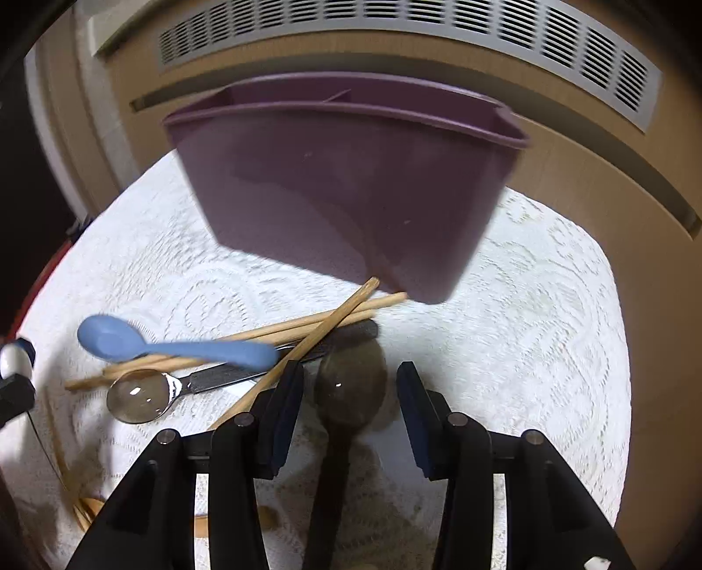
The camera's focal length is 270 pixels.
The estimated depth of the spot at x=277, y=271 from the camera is 16.7 centimeters.
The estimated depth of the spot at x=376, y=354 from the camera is 13.6 centimeters.
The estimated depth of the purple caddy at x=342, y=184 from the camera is 10.7 centimeters.
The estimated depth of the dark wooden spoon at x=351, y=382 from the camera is 12.7 centimeters.
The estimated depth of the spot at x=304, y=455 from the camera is 10.7 centimeters.
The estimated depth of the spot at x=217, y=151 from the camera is 11.0 centimeters.
